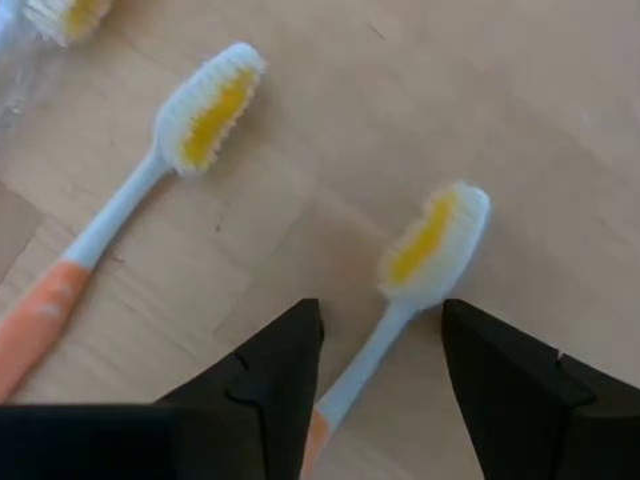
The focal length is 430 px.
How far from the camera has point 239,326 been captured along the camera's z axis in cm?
9.5

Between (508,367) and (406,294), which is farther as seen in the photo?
(406,294)

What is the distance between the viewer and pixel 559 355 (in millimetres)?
71

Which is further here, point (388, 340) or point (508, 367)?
point (388, 340)

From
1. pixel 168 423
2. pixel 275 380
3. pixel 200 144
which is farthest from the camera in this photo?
pixel 200 144

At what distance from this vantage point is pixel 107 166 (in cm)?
9.3

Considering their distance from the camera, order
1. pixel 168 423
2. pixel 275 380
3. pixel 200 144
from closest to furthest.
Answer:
pixel 168 423, pixel 275 380, pixel 200 144

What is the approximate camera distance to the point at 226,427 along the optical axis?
0.148 ft

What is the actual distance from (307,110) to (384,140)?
0.02 metres

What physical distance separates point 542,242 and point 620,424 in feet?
0.18

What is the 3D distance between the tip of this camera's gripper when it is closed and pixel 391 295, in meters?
0.01

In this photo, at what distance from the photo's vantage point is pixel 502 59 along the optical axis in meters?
0.09

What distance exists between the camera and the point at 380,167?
9.5 centimetres

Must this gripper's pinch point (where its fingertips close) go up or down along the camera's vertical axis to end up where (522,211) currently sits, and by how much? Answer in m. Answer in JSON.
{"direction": "up", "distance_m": 0.025}

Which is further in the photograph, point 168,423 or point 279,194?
point 279,194

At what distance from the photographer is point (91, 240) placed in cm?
9.4

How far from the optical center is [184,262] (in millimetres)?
94

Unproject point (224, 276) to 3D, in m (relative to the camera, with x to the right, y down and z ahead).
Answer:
(-0.021, 0.008, 0.094)

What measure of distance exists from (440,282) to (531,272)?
0.87 inches

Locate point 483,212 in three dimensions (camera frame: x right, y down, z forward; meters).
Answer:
(0.036, -0.006, 0.093)

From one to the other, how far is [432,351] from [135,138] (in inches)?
3.18

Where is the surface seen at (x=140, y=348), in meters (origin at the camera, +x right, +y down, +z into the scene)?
(-0.039, 0.024, 0.094)

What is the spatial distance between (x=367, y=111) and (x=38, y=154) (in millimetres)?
71

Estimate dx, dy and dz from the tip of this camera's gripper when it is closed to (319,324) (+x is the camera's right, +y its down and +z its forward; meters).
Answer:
(-0.015, 0.000, -0.015)

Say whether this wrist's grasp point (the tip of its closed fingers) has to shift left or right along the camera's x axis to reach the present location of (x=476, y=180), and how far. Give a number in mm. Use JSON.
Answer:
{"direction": "right", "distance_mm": 21}

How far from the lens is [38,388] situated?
9.5cm

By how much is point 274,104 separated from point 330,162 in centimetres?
1.7
